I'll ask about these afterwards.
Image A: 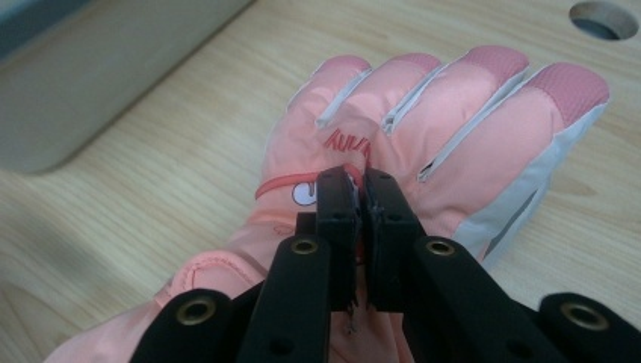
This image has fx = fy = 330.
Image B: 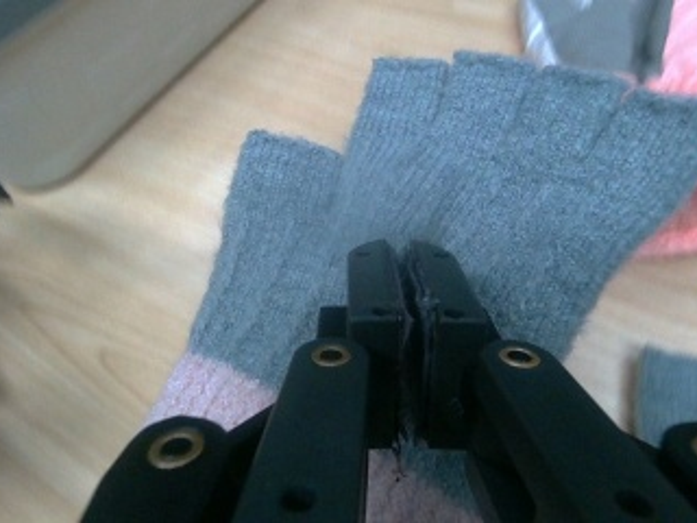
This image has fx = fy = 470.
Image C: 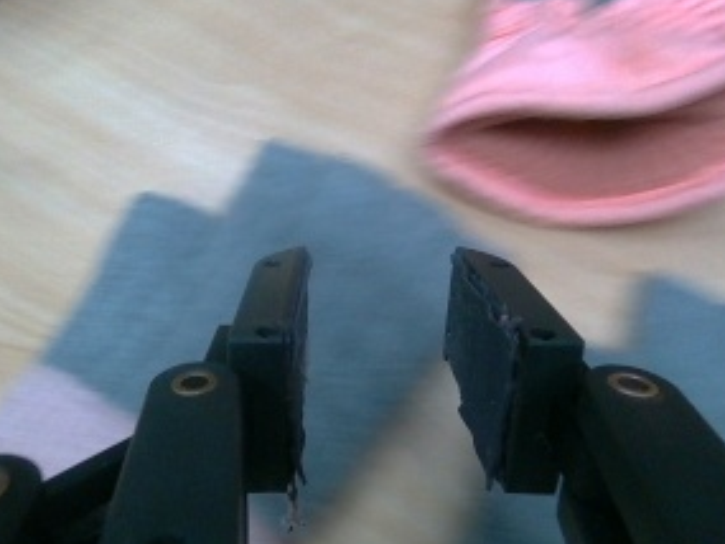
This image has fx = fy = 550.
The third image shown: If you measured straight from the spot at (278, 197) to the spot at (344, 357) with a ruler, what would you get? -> 0.062 meters.
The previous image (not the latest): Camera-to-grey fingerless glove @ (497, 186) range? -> 0.148 meters.
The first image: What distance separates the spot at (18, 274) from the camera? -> 0.181 meters.
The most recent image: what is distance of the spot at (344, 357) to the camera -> 0.150 meters.
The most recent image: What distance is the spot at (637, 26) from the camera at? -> 0.171 meters.
